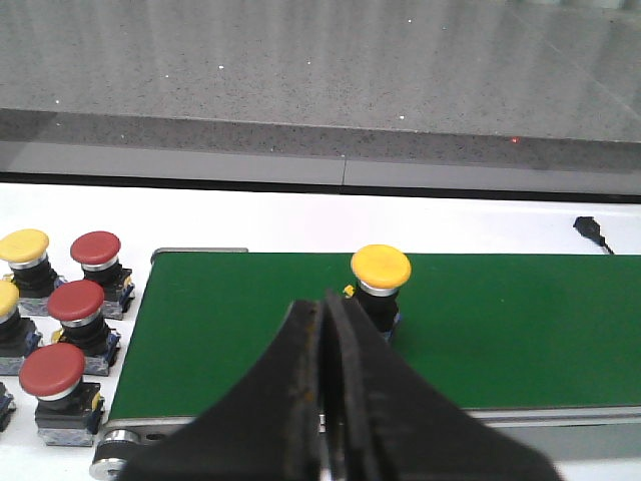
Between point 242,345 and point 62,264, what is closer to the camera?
point 242,345

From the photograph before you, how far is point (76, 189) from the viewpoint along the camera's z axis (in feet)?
1.919

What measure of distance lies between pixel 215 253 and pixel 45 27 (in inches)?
21.48

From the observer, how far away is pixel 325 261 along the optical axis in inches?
16.54

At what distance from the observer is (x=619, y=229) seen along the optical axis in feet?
1.978

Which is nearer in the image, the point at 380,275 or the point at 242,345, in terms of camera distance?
the point at 380,275

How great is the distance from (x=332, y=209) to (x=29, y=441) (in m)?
0.368

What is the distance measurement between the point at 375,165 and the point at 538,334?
290 millimetres

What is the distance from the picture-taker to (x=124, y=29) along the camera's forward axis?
75.0 centimetres

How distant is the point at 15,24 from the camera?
734mm

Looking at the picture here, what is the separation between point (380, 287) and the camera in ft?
1.007

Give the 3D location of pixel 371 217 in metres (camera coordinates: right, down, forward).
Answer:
(0.059, 0.000, 0.586)

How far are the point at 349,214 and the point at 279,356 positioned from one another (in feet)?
1.647

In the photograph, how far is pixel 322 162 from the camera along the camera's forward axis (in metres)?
0.596

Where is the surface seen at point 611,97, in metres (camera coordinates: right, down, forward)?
(0.401, -0.166, 0.685)

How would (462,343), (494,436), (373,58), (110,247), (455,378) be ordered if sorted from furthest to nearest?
(373,58), (110,247), (462,343), (455,378), (494,436)

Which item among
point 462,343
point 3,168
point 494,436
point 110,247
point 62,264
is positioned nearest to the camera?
point 494,436

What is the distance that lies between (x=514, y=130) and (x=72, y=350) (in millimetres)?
503

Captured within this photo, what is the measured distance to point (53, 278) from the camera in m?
0.429

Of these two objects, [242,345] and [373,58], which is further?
[373,58]

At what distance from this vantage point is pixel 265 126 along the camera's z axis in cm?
55.3

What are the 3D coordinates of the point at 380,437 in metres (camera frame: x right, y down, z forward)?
(0.007, 0.028, 0.062)

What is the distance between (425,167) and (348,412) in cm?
55.1
